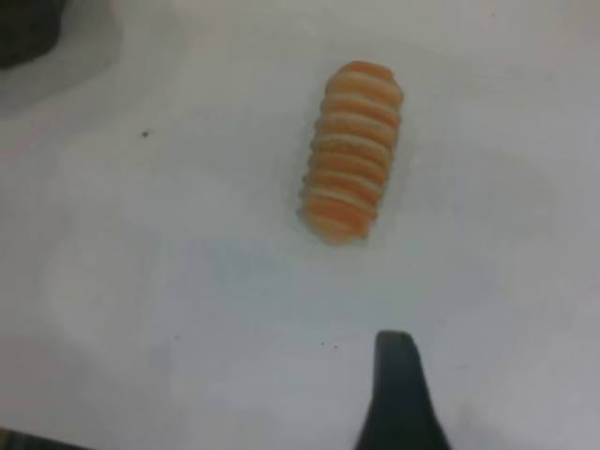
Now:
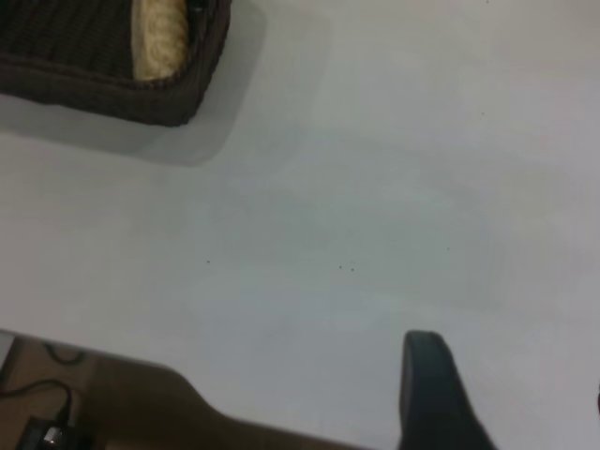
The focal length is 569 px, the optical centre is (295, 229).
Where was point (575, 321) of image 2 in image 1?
[572, 407]
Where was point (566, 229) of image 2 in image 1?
[568, 299]
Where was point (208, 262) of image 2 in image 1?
[177, 337]
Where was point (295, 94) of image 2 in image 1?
[273, 133]
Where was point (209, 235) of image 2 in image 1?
[178, 306]
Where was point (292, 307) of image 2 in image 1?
[268, 390]
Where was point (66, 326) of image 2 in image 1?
[25, 413]
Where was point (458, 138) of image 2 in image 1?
[453, 188]
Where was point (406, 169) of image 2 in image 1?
[394, 225]
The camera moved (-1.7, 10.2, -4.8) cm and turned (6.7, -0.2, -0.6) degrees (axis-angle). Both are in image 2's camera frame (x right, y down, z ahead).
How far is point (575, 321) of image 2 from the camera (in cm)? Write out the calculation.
In image 1: (572, 407)
Lens distortion: small
With the camera's turn undone = (572, 407) rotated by (-6.7, 0.2, 0.6) degrees = (585, 487)
Disparity in y = 487 − 321 = 166 px
Pixels from centre = 487 − 229 = 258 px
Depth = (focal length × move down − pixels from centre × move ahead) ÷ disparity = (569 × 10.2 − 258 × (-4.8)) ÷ 166 = (5803.8 − (-1238.4)) ÷ 166 = 7042.2 ÷ 166 = 42.4 cm
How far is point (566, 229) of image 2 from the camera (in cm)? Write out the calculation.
In image 1: (568, 299)
Lens distortion: small
With the camera's turn undone = (568, 299) rotated by (-6.7, 0.2, 0.6) degrees = (575, 371)
Disparity in y = 371 − 229 = 142 px
Pixels from centre = 371 − 229 = 142 px
Depth = (focal length × move down − pixels from centre × move ahead) ÷ disparity = (569 × 10.2 − 142 × (-4.8)) ÷ 142 = (5803.8 − (-681.6)) ÷ 142 = 6485.4 ÷ 142 = 45.7 cm
